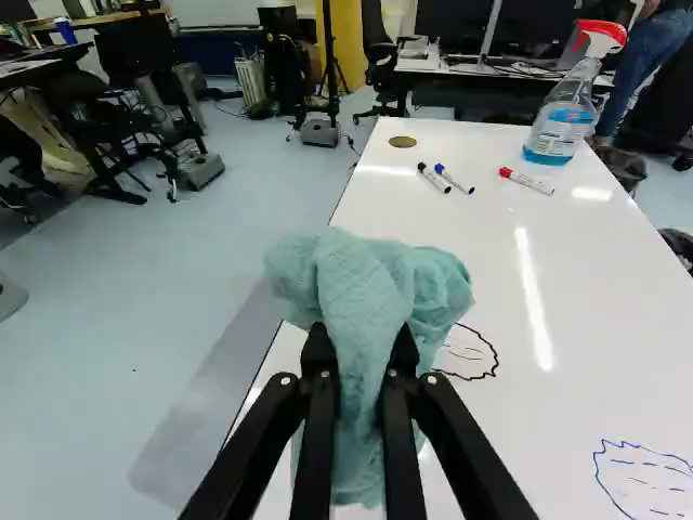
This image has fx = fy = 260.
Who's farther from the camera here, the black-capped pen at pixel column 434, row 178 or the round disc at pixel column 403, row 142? the round disc
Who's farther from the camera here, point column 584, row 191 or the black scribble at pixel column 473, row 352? point column 584, row 191
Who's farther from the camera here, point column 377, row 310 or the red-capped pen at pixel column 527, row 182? the red-capped pen at pixel column 527, row 182
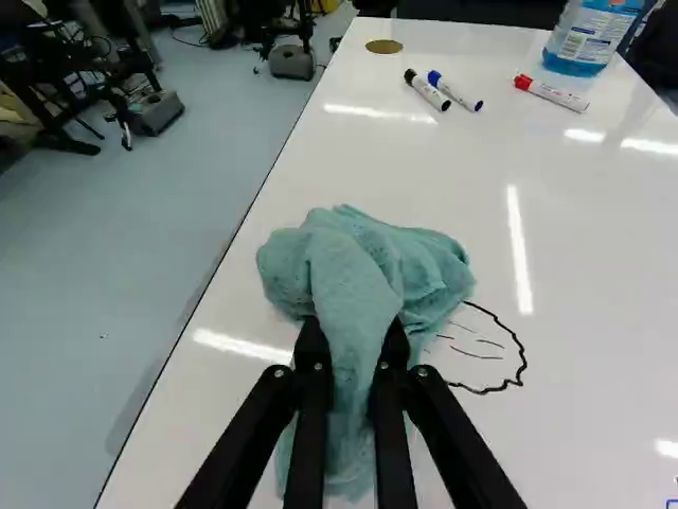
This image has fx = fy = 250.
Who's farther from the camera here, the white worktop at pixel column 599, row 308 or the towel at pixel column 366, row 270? the white worktop
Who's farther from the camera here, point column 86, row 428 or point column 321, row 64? point column 321, row 64
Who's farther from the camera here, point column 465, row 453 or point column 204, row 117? point column 204, row 117
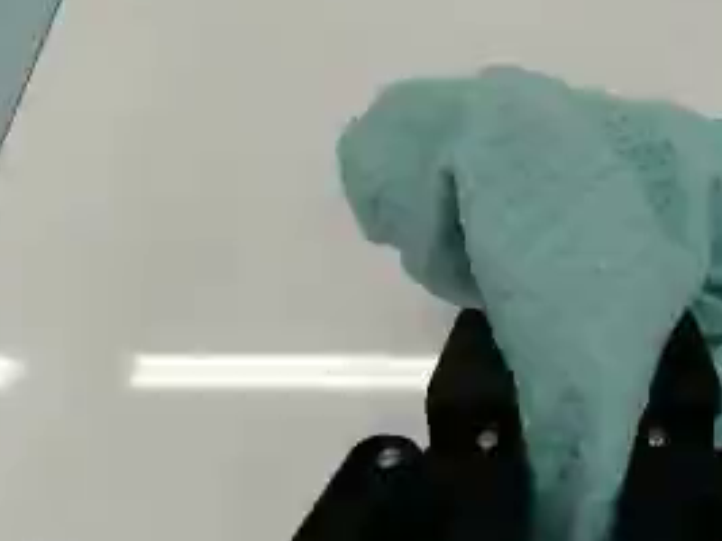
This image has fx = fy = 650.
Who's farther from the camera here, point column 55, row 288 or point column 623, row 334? point column 55, row 288
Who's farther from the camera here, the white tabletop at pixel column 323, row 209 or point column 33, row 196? point column 33, row 196
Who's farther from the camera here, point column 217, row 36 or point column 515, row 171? point column 217, row 36
